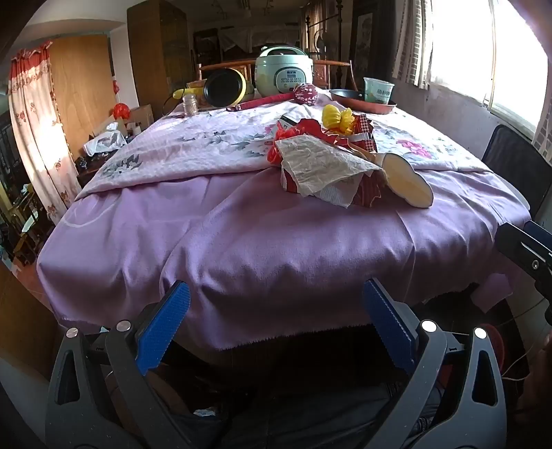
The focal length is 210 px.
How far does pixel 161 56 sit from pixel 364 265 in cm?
267.3

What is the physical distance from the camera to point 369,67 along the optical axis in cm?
149.8

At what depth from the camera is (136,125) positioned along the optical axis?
1.79 m

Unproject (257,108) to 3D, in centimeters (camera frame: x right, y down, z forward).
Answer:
(-5.9, -33.8, 57.7)

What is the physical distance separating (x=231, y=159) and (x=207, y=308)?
0.22 m

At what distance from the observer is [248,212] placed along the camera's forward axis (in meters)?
0.22

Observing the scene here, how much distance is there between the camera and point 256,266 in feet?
0.55

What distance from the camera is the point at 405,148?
0.37 metres

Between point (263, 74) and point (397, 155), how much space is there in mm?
651

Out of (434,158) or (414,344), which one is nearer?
(414,344)

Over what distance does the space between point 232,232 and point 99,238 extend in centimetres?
17.5

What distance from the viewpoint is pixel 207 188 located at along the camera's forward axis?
269mm

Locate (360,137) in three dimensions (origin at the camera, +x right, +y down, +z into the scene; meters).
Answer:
(0.115, -0.115, 0.261)

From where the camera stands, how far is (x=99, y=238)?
192 millimetres

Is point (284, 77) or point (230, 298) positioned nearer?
point (230, 298)

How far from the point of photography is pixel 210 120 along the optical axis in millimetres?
520

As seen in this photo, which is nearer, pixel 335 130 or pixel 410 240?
pixel 410 240

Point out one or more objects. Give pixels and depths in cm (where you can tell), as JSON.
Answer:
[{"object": "purple-clothed table", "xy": [276, 249], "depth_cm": 18.0}, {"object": "glass jar", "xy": [190, 105]}, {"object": "yellow pan", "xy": [226, 88], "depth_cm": 62.0}, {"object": "red-handled massage hammer", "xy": [276, 98], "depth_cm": 60.9}, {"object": "white shoe", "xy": [410, 180], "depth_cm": 20.0}, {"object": "rice cooker", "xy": [284, 70], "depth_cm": 59.1}]
